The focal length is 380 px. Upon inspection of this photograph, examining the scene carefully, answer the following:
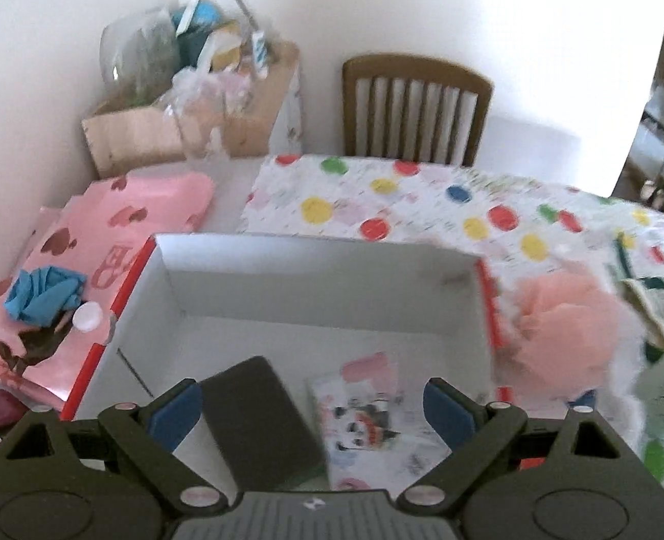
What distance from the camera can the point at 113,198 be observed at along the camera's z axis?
472mm

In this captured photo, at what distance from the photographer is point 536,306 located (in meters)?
0.29

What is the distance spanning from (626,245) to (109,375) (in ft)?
2.20

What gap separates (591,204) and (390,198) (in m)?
0.36

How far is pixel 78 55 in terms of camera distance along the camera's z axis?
497 mm

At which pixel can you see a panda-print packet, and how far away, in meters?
(367, 421), 0.272 meters

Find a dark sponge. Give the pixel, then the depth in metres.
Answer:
(260,421), 0.266 metres

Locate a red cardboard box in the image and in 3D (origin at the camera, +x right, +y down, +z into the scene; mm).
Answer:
(484, 278), at (114, 6, 270)

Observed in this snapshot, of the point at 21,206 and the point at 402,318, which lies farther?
the point at 21,206

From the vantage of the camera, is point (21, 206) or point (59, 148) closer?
point (21, 206)

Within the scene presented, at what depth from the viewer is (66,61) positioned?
46.6cm

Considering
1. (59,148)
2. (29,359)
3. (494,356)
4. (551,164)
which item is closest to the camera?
(494,356)

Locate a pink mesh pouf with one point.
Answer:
(563, 329)

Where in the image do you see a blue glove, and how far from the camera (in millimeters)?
(41, 294), 330 millimeters

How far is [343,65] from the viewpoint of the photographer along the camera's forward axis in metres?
0.99

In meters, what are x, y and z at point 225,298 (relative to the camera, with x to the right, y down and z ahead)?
(-0.099, 0.026, 0.345)

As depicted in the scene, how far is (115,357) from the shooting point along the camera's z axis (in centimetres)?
24.0

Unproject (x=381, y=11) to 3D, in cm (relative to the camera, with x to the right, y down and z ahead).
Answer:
(14.9, -73.7, 90.4)

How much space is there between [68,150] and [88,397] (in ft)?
1.71

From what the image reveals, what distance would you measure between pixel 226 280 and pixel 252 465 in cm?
16.0

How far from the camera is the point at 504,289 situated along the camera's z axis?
1.311 ft

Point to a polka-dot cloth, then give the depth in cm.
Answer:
[445,206], 50.2 cm

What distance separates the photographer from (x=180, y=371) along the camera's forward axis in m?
0.32
